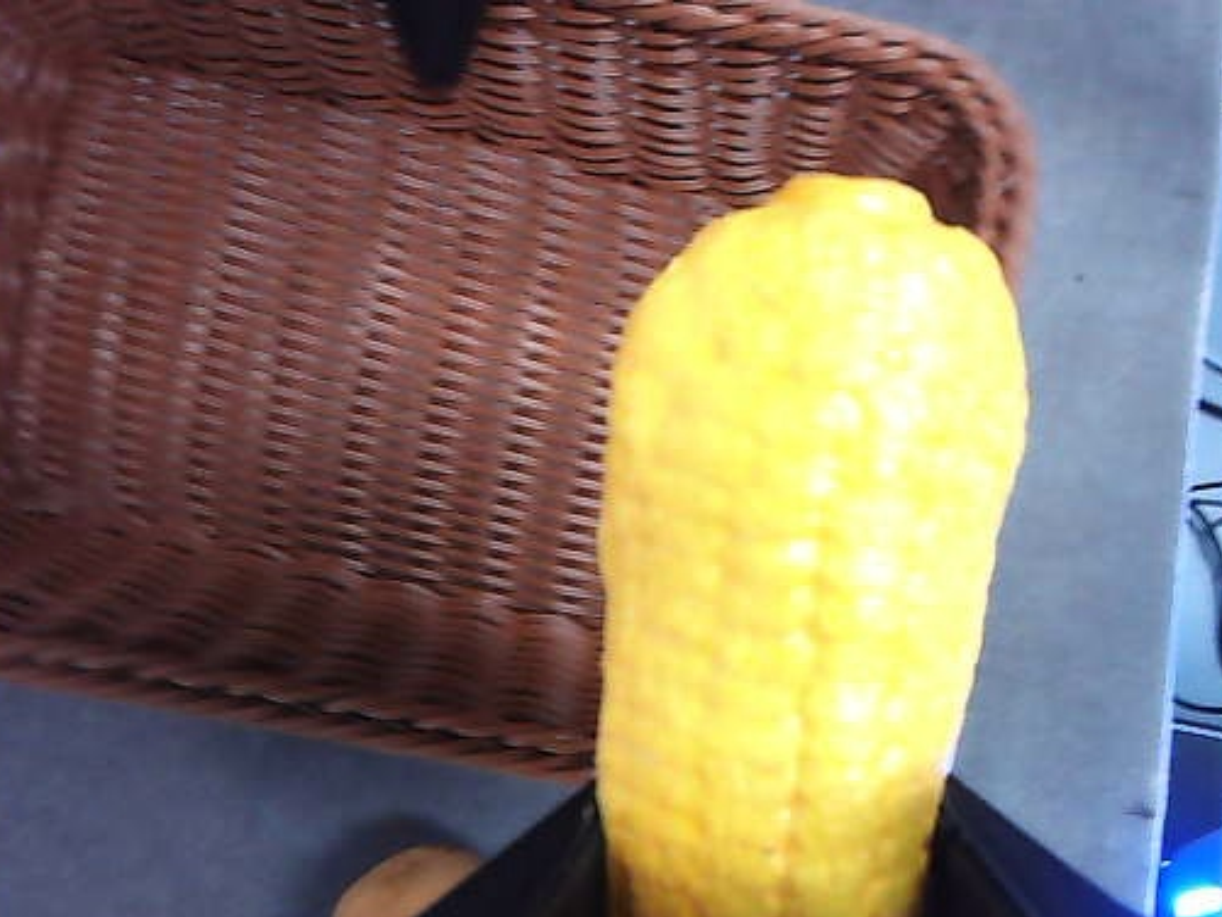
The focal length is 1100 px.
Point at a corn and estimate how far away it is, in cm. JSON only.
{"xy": [806, 635], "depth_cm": 9.8}
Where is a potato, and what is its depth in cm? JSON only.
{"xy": [391, 901], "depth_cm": 33.0}
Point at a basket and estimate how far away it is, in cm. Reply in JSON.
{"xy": [315, 367], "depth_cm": 36.1}
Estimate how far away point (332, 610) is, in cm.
36.0
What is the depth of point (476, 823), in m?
0.38
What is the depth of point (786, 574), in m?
0.10
